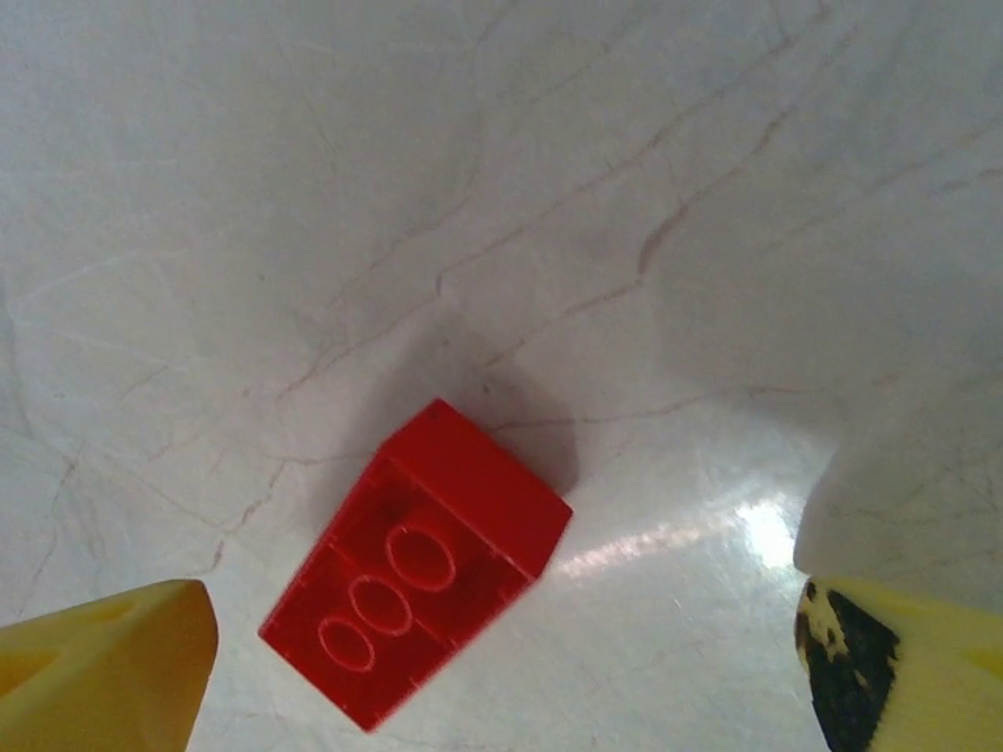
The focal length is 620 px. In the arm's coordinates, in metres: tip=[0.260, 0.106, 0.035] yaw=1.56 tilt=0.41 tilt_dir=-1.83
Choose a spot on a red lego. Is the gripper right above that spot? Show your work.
Red lego: pixel (416, 564)
Spot straight below the gripper: (514, 592)
Gap right in the image ≈ -0.019 m
Gap up in the image ≈ -0.001 m
Image right, in the arm's axes = (cos(yaw), sin(yaw)) = (cos(1.56), sin(1.56)) = (0.011, 1.000)
Image up, in the arm's axes = (-sin(yaw), cos(yaw)) = (-1.000, 0.011)
Move = gap right × image right + gap up × image up = -0.019 × (0.011, 1.000) + (-0.001) × (-1.000, 0.011) = (0.001, -0.019) m
New position = tip + move = (0.260, 0.106) + (0.001, -0.019) = (0.261, 0.087) m
Distance to move = √(0.001² + (-0.019)²) = 0.019 m
Lined up (within 0.02 m)? 0.019 < 0.02, so yes
